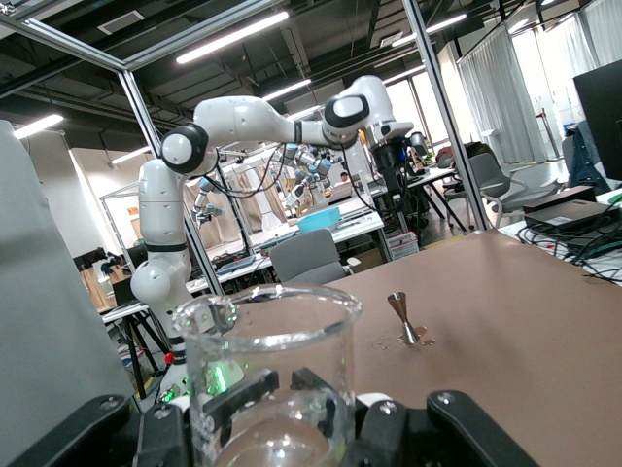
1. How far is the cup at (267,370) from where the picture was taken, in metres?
It's roughly 0.092 m from the lens.
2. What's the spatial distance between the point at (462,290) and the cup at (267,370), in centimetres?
107.3 cm or so.
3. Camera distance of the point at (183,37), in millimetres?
About 1475 mm.
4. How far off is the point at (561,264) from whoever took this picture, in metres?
It's about 1.002 m away.
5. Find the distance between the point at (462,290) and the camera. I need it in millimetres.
Maybe 1065 mm.
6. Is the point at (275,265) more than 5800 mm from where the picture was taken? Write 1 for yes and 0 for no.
0
